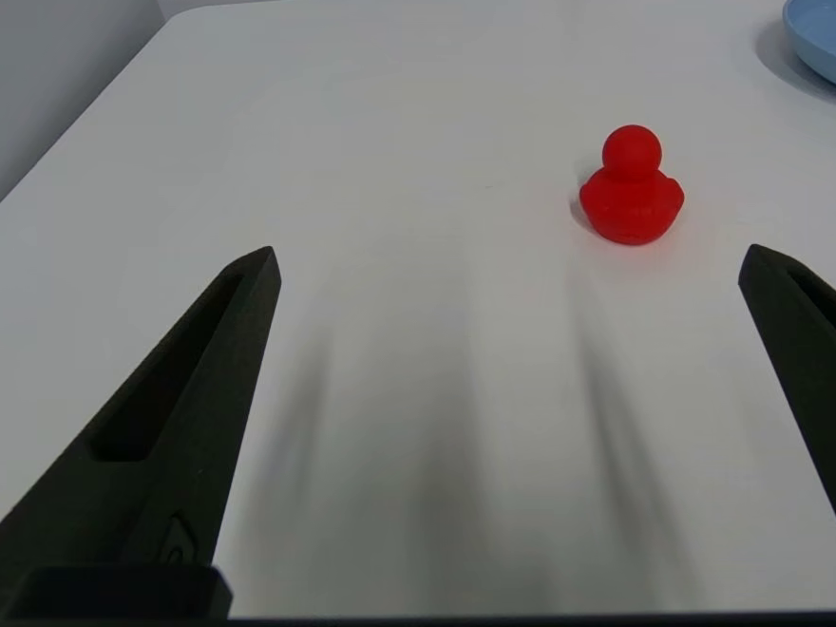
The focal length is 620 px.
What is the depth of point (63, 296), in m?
0.278
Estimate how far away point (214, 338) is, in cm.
9.1
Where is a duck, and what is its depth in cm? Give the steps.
Position in the image: (632, 188)
Edges: (608, 239), (660, 143)
Span in pixels = sqrt((660 - 608)**2 + (239 - 143)**2) = 109 px
True span ~ 4.9 cm
Depth = focal length * true span / span in pixels = 620 * 4.9 / 109 = 27.9 cm
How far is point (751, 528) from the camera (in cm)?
17.9
